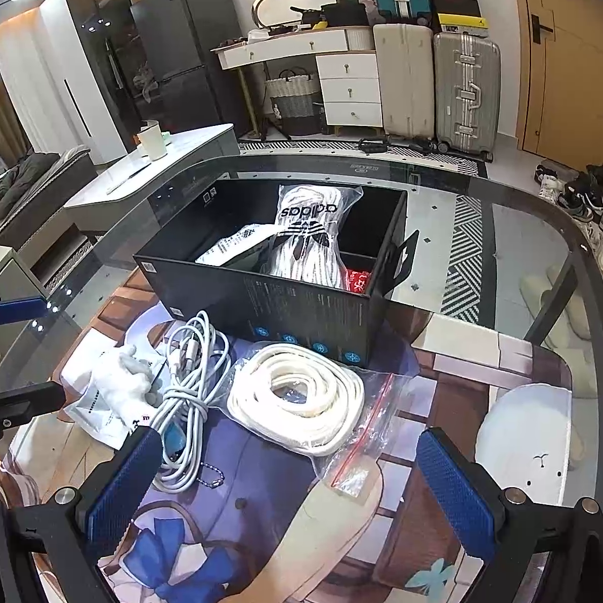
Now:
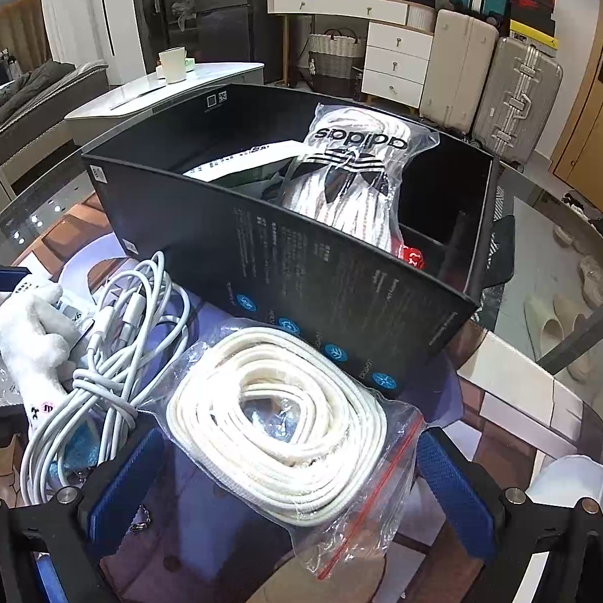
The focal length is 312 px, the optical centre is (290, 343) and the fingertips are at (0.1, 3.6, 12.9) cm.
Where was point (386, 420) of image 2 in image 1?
[362, 382]
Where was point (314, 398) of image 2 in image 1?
[314, 378]
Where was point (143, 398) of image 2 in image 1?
[211, 398]
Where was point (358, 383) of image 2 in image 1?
[339, 364]
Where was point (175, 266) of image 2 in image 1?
[214, 317]
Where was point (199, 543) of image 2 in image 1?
[257, 485]
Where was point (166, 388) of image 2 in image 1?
[224, 389]
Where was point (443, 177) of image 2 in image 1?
[375, 216]
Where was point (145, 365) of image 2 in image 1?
[208, 380]
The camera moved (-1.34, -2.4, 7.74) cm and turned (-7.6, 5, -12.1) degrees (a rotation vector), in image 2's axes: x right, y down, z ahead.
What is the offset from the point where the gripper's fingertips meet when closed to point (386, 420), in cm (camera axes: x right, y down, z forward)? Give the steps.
Same point in image 1: (362, 382)
Lens distortion: small
With the camera's turn undone = (362, 382) rotated by (7.6, -5, 12.1) degrees = (328, 351)
Disparity in y = 351 - 420 = -69 px
Pixels from centre = 351 - 343 = 8 px
Depth = (focal length · move down - pixels from centre · move ahead) / disparity = (312 · (-2.4) - 8 · 7.74) / (-69) = (-748.8 - 61.92) / (-69) = -810.72 / (-69) = 11.7 cm
Right of the camera ≈ 3.8 cm
Down from the camera ≈ 3.1 cm
From the fingertips = (right, down, depth) - fingertips = (3.8, 3.1, 11.7) - (0.1, 3.6, 12.9) = (3.7, -0.5, -1.2) cm
Is that point where the fingertips would close? maybe
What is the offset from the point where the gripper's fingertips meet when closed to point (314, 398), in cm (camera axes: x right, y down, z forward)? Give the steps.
Same point in image 1: (314, 378)
Lens distortion: small
With the camera's turn undone = (314, 378) rotated by (7.6, -5, 12.1) degrees = (283, 338)
Disparity in y = 338 - 398 = -60 px
Pixels from centre = 338 - 343 = -5 px
Depth = (focal length · move down - pixels from centre · move ahead) / disparity = (312 · (-2.4) - (-5) · 7.74) / (-60) = (-748.8 - (-38.7)) / (-60) = -710.1 / (-60) = 11.8 cm
Right of the camera = (x - centre x) · depth / focal length = (314 - 290) · 11.8 / 312 = 0.9 cm
Down from the camera = (y - centre y) · depth / focal length = (398 - 343) · 11.8 / 312 = 2.1 cm
From the fingertips = (right, down, depth) - fingertips = (0.9, 2.1, 11.8) - (0.1, 3.6, 12.9) = (0.8, -1.5, -1.1) cm
Is that point where the fingertips would close? maybe
